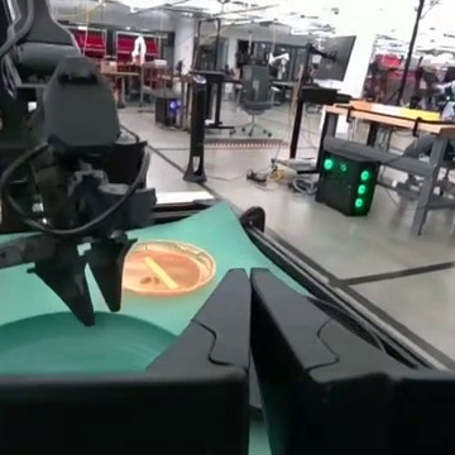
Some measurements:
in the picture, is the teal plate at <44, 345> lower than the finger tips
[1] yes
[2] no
[1] yes
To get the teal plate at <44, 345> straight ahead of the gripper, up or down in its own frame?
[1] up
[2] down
[2] down
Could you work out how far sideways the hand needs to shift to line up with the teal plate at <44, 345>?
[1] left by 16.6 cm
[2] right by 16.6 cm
[1] left by 16.6 cm
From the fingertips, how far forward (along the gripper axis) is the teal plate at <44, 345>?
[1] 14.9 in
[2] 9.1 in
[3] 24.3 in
[2] 9.1 in
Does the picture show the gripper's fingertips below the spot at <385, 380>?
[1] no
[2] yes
[1] no
